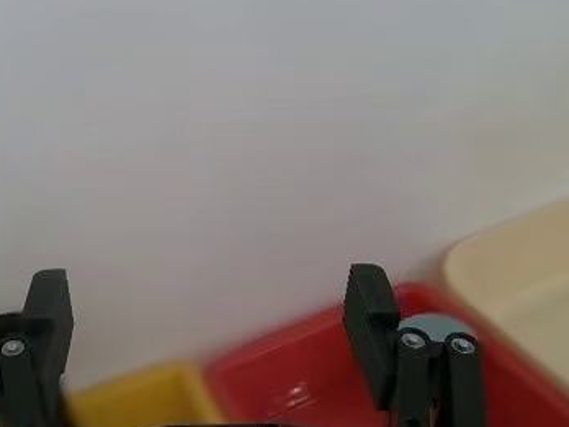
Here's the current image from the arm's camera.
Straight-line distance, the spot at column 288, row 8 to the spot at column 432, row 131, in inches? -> 5.8 in or so.
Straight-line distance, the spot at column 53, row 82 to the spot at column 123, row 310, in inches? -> 5.8 in or so.
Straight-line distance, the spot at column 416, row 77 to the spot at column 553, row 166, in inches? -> 6.8 in or so.
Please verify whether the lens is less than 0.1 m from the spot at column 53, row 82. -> no
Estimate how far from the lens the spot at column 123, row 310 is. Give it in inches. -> 15.0 in, roughly.
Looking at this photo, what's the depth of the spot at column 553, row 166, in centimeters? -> Around 53.5 cm.
